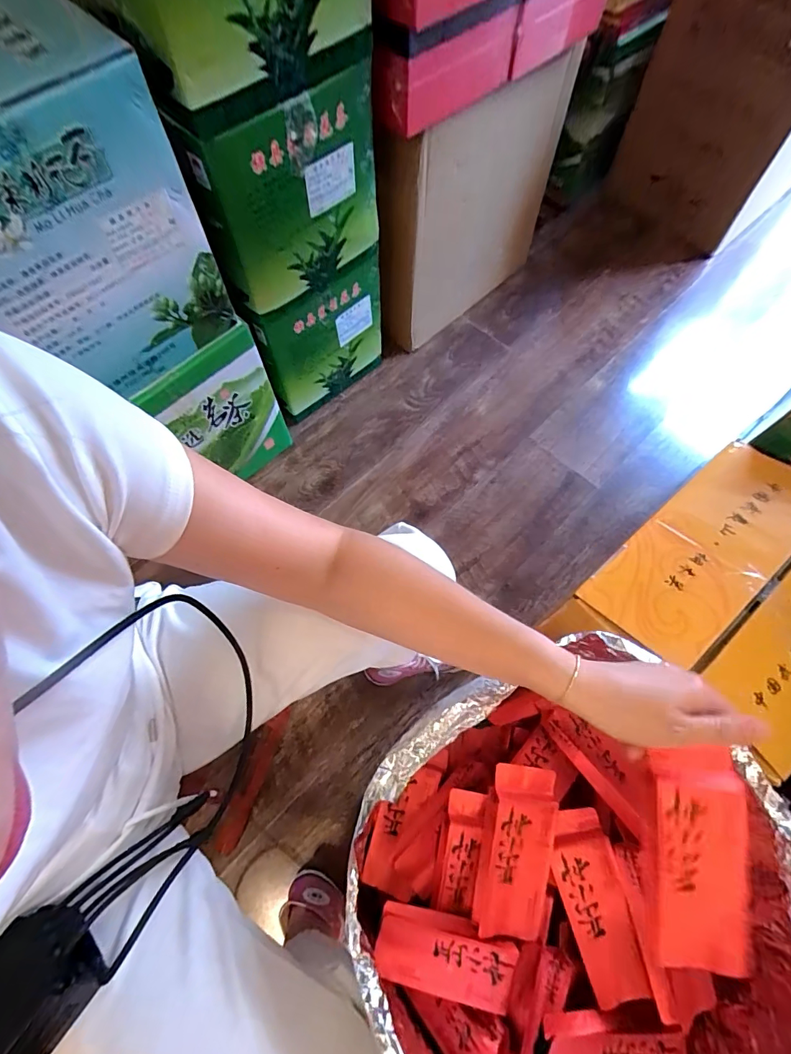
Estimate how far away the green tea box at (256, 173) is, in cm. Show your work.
Endpoints: (261, 80), (334, 276)
Real size ≈ 32.2 cm
Size in pixels = √((334 - 261)² + (276 - 80)²) = 209 px
Focal length ≈ 440 px
Depth = focal length · real size / size in pixels = 440 · 32.2 / 209 = 67.8 cm
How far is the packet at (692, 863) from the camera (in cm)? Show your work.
Endpoints: (697, 746), (708, 973)
Real size ≈ 15.2 cm
Size in pixels = √((708 - 697)² + (973 - 746)²) = 227 px
Depth = focal length · real size / size in pixels = 440 · 15.2 / 227 = 29.5 cm
